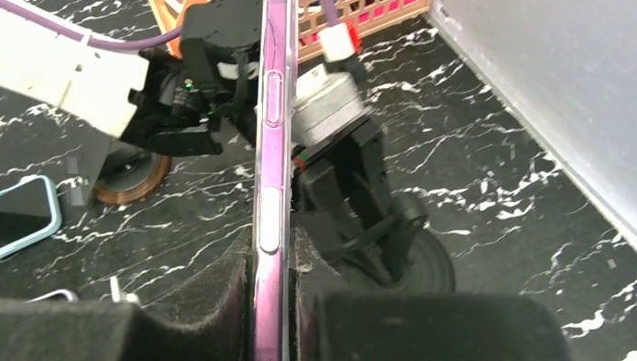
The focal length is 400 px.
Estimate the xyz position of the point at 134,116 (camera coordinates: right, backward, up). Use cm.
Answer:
(-14.6, -31.0, 5.1)

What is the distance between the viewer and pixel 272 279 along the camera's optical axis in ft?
0.34

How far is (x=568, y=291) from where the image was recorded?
348 mm

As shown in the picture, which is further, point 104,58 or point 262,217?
point 104,58

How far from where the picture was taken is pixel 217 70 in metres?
0.28

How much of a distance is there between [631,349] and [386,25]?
0.41 metres

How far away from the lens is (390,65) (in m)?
0.48

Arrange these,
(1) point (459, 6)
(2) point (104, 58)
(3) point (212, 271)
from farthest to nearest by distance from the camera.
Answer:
(1) point (459, 6), (2) point (104, 58), (3) point (212, 271)

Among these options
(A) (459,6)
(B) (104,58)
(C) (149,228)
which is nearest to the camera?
(B) (104,58)

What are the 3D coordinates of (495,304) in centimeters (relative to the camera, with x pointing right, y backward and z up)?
(1.5, -3.5, -1.1)

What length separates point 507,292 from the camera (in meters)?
0.35

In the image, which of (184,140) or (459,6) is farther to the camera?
(459,6)

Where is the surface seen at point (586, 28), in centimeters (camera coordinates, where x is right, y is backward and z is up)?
(22.7, -35.3, 12.9)

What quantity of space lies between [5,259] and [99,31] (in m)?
0.34

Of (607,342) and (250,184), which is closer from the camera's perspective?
(607,342)

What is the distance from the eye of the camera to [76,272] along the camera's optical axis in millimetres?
381

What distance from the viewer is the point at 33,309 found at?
0.03 m

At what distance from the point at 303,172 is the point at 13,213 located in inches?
13.71

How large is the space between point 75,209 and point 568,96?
1.679 ft

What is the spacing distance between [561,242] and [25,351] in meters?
0.42

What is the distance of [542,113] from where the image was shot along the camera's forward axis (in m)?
0.43

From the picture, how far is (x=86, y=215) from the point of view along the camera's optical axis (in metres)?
0.41

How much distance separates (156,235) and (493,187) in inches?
13.27
